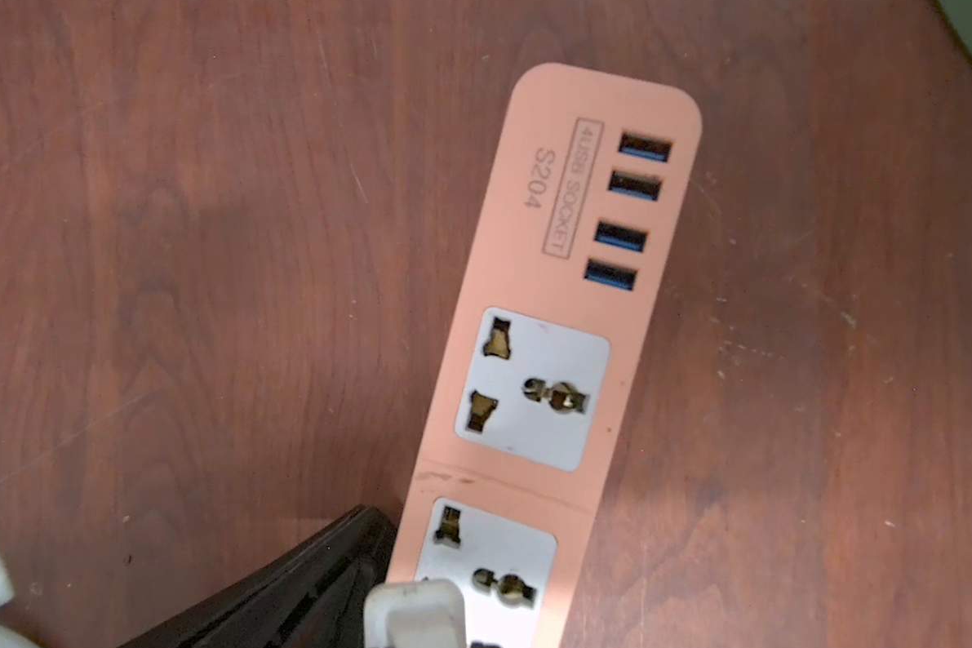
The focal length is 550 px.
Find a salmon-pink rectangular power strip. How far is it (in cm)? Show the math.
Location: (601, 136)
Edge pixels: (443, 356), (626, 404)
Size in the image = √((626 - 443)² + (404 - 356)²) = 189 px
True size ≈ 5.8 cm
Distance from the camera = focal length × true size / size in the image = 550 × 5.8 / 189 = 16.9 cm
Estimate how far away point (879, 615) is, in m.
0.163
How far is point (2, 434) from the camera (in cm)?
21.2
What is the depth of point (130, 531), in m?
0.202
